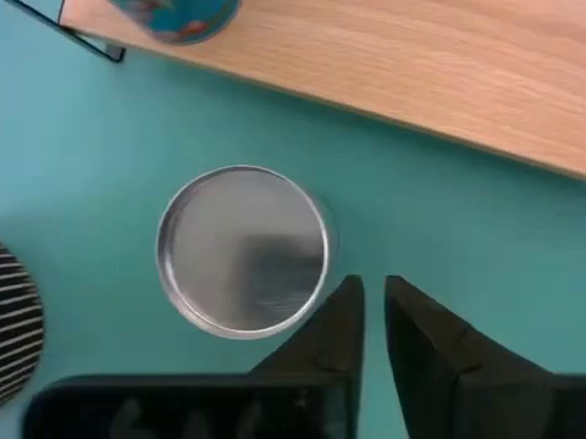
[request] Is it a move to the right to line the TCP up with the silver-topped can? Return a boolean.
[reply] False
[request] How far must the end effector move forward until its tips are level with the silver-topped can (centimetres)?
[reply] 4.2 cm.
